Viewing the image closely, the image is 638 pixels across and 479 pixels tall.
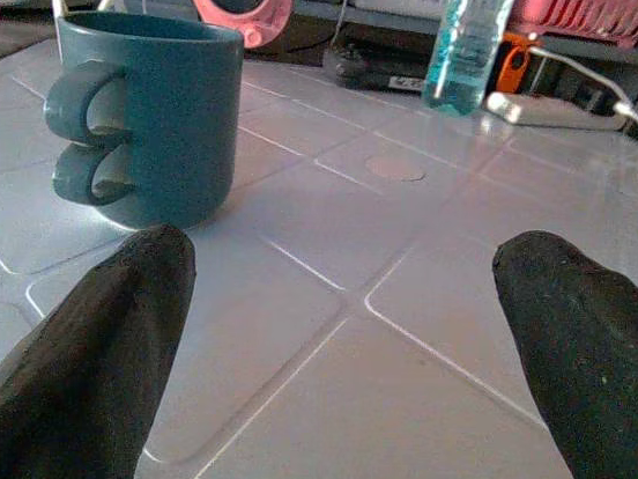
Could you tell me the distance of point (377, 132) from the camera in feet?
1.391

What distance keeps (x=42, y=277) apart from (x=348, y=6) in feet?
1.805

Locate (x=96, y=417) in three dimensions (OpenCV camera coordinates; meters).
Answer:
(-0.030, 0.024, 0.062)

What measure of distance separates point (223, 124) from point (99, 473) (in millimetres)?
176

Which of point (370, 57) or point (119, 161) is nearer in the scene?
point (119, 161)

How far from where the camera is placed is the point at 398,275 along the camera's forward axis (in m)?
0.229

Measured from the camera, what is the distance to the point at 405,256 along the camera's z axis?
0.245 m

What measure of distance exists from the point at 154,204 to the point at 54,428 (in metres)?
0.171

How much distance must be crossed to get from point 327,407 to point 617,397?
10.3cm

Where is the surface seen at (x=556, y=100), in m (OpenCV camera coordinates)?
(0.299, -0.176, 0.587)

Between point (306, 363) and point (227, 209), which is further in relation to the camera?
point (227, 209)

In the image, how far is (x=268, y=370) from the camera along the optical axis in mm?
165

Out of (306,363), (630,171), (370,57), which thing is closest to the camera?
(306,363)

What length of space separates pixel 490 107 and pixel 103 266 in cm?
56.5

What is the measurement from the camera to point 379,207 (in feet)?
0.958

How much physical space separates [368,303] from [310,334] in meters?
0.035

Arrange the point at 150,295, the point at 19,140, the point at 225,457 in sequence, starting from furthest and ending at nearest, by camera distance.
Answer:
the point at 19,140
the point at 225,457
the point at 150,295

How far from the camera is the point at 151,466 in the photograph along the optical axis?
128mm

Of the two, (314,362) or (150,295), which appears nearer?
(150,295)

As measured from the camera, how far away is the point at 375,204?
296mm

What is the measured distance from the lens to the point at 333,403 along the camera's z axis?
0.158m

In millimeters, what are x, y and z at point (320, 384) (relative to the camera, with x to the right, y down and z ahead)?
(0, 50, 164)

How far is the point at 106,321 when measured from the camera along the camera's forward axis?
0.065m
